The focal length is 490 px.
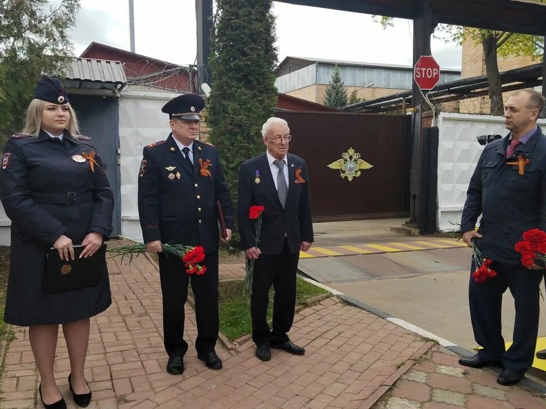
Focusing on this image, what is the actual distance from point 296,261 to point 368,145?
6.37 metres

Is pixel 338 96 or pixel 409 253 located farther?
pixel 338 96

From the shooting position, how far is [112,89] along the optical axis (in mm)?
7427

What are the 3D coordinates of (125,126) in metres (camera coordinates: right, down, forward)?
(-2.37, -1.25, 7.76)

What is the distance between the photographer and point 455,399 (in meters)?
3.18

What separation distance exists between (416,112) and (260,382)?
7674 millimetres

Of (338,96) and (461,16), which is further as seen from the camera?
(338,96)

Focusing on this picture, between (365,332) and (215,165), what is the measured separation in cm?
203

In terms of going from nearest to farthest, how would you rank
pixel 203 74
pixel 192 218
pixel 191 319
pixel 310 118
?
1. pixel 192 218
2. pixel 191 319
3. pixel 203 74
4. pixel 310 118

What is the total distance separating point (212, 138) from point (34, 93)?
3130 mm

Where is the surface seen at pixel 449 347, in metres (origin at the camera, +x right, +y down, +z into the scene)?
(1.43, 1.17, 4.02)

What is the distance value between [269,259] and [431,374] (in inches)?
56.5

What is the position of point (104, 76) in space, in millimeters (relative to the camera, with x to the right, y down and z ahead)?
(-2535, -1919, 7210)

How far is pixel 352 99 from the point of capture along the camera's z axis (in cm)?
3574

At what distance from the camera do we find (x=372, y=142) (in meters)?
9.86

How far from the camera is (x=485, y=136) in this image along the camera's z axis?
10141mm

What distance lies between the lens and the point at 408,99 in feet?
67.1

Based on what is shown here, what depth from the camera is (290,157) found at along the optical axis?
393 cm

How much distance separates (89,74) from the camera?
721 centimetres

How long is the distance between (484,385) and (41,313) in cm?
291

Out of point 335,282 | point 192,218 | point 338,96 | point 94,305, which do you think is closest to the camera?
point 94,305

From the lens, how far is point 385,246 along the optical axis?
27.0ft

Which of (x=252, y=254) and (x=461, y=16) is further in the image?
(x=461, y=16)
